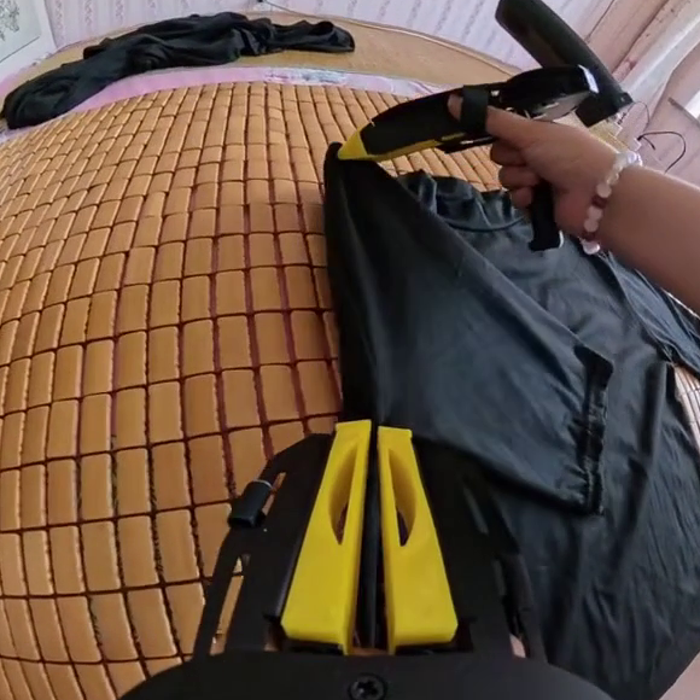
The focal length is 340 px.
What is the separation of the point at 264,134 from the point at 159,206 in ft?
0.55

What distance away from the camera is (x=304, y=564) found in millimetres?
65

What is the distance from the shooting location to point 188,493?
0.543ft

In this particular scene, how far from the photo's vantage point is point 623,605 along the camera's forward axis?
0.16 m

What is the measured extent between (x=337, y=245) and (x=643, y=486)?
1.146 ft

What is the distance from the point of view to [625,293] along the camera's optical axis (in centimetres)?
37.4

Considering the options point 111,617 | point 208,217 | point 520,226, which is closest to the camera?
point 111,617

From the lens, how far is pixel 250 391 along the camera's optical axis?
0.665 ft

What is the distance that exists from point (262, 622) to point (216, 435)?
0.482 ft

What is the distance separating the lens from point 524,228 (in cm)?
37.2

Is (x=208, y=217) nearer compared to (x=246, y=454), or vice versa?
(x=246, y=454)

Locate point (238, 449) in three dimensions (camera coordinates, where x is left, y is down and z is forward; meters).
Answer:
(0.065, 0.055, 0.183)

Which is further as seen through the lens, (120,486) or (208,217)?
(208,217)

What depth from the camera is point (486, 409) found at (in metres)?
0.23

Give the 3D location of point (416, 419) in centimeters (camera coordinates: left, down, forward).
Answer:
(-4.3, 4.3, 21.0)

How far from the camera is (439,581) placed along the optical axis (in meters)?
0.06

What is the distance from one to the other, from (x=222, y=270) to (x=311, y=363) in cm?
10.4

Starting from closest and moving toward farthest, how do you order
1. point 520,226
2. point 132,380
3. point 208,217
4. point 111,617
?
1. point 111,617
2. point 132,380
3. point 208,217
4. point 520,226

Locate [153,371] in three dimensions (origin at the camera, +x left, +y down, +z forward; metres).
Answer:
(0.126, 0.009, 0.199)

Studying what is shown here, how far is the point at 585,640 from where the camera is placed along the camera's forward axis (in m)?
0.15

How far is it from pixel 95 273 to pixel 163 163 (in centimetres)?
16.2

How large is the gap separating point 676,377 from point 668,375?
0.03 meters

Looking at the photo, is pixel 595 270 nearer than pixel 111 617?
No
